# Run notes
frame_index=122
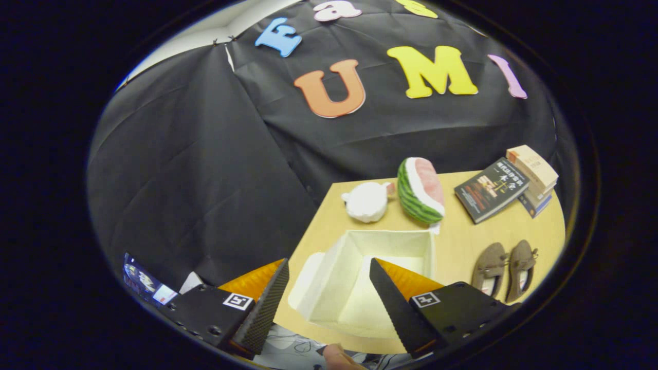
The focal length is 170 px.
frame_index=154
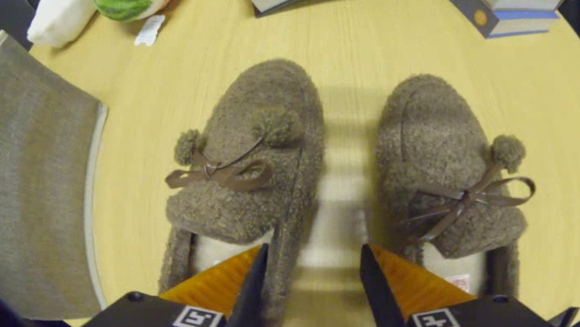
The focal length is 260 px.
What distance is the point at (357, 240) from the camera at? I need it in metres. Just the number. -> 0.178
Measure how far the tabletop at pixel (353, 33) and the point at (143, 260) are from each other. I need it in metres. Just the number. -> 0.319
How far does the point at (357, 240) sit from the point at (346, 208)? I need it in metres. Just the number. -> 0.028
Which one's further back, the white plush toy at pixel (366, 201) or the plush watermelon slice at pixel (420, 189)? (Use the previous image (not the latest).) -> white plush toy
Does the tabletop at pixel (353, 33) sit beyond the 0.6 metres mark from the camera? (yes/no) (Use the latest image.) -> No
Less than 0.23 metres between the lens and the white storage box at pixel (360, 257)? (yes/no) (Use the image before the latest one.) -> No
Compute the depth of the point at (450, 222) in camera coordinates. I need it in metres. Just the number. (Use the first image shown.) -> 0.424
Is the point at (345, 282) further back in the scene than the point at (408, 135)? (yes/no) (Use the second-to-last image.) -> No
